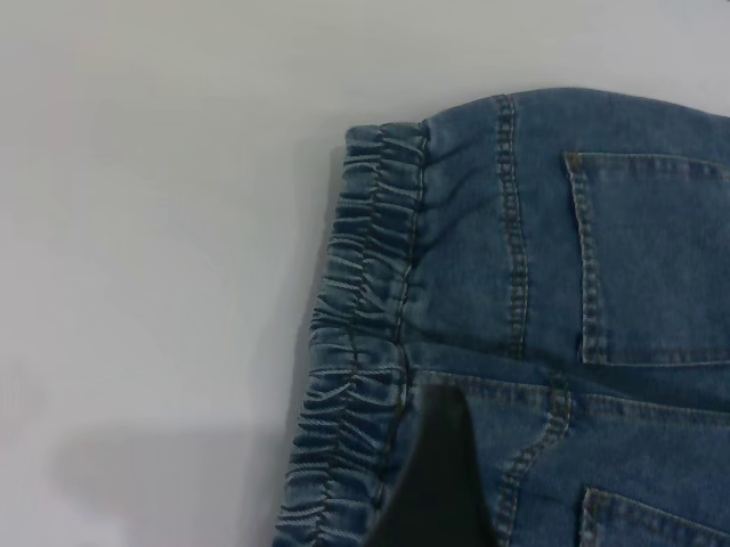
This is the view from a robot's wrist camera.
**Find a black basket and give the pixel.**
black basket not found

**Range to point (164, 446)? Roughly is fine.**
30 centimeters

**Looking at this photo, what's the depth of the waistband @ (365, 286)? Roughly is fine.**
33 centimeters

